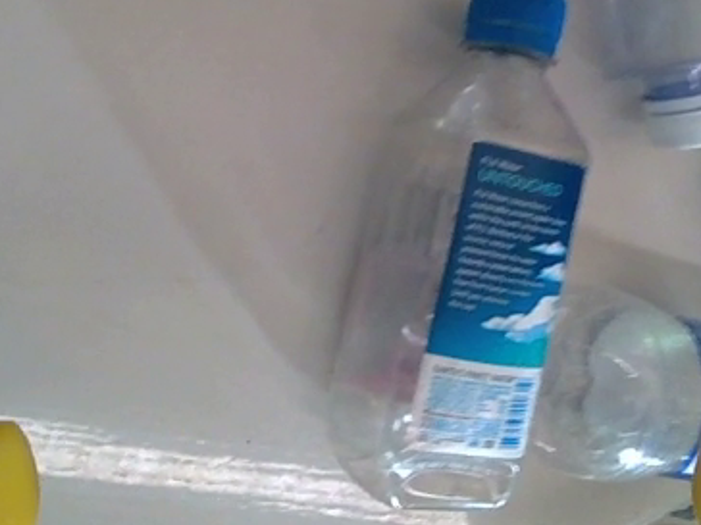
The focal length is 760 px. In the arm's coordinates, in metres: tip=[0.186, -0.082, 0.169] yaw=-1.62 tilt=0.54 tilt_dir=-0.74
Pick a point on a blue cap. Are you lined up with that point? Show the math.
Blue cap: pixel (515, 14)
Going straight down, the gripper lands at: (189, 272)
Error right in the image: about 0.093 m
Error up in the image: about 0.078 m
Image right, in the arm's axes = (cos(yaw), sin(yaw)) = (cos(-1.62), sin(-1.62)) = (-0.049, -0.999)
Image up, in the arm's axes = (-sin(yaw), cos(yaw)) = (0.999, -0.049)
Move = error right * image right + error up * image up = 0.093 * (-0.049, -0.999) + 0.078 * (0.999, -0.049) = (0.073, -0.097) m
New position = tip + move = (0.186, -0.082) + (0.073, -0.097) = (0.259, -0.179) m
Length of the move = sqrt(0.073^2 + (-0.097)^2) = 0.121 m
Lined up (within 0.02 m)? 0.121 >= 0.02, so no
